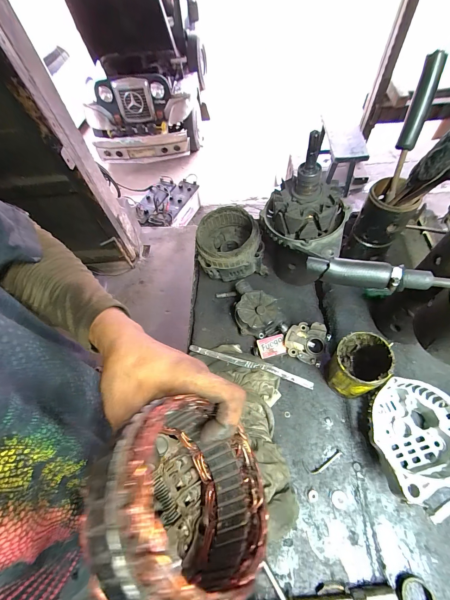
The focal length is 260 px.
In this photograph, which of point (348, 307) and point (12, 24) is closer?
point (348, 307)

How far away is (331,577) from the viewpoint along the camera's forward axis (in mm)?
339

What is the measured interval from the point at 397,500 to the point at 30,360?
0.498 metres

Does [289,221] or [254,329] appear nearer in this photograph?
[289,221]

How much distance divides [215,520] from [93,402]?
0.187 meters

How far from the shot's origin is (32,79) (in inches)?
36.97

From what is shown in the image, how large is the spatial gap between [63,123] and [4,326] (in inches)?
48.96

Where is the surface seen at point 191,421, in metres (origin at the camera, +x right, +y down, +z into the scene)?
(-0.027, 0.098, 0.211)

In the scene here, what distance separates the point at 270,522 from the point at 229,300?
1.240 feet

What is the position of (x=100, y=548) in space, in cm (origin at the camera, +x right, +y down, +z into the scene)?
(-6.0, 11.9, 12.4)

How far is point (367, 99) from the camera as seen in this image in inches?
78.94

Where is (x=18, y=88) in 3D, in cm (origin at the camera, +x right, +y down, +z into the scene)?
(-71.2, -73.0, 89.6)

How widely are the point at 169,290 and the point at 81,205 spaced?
0.663 metres

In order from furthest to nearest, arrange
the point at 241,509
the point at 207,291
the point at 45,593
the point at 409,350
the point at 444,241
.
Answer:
the point at 207,291 > the point at 409,350 > the point at 444,241 > the point at 45,593 > the point at 241,509

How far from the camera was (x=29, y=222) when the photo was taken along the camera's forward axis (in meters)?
0.309

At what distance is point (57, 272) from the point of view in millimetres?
289

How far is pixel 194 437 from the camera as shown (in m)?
0.222

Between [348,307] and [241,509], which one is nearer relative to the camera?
[241,509]

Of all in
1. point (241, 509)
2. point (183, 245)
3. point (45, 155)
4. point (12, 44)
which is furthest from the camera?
point (183, 245)

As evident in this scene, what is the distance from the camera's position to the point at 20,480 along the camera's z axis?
0.221 m

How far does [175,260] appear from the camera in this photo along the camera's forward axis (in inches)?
68.46

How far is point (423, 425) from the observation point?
0.405 m

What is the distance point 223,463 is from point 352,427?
0.302 meters
